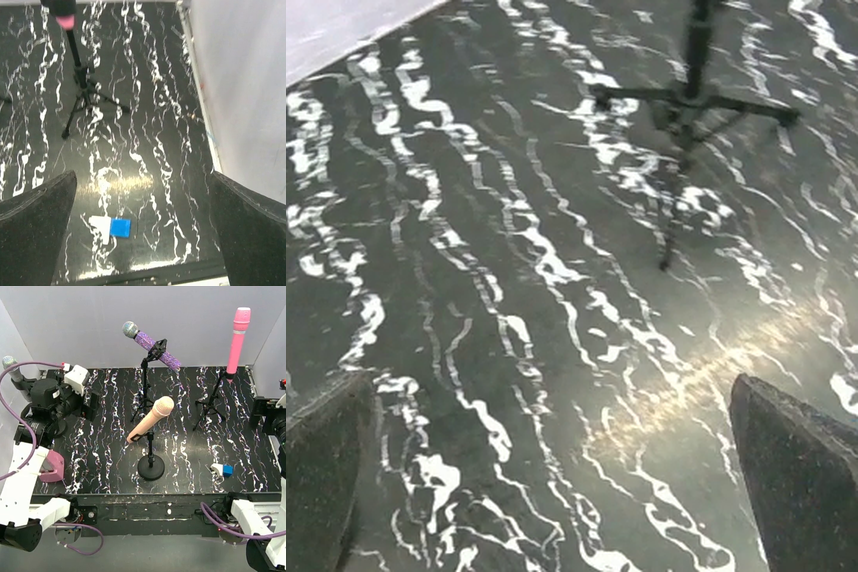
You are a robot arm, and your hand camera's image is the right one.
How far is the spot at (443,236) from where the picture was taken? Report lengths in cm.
53.0 cm

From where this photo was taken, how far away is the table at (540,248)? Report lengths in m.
0.517 m

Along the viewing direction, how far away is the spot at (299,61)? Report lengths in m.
0.596 m

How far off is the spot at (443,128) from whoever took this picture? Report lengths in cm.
56.9 cm

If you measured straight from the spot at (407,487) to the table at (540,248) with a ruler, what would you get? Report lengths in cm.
21.7 cm

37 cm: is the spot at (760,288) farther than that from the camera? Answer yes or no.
Yes

